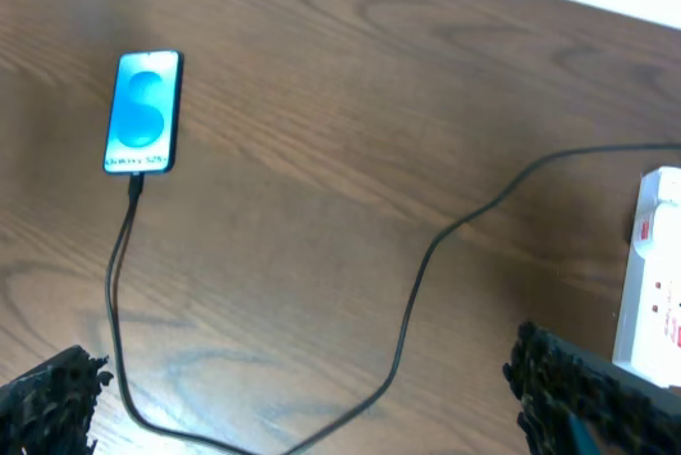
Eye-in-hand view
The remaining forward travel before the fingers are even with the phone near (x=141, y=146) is 372 mm.
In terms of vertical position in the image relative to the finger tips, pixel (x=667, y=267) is further up.
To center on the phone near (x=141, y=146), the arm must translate left.
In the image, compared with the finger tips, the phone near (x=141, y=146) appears higher.
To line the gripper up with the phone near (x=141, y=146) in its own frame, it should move 164 mm to the left and 42 mm down.
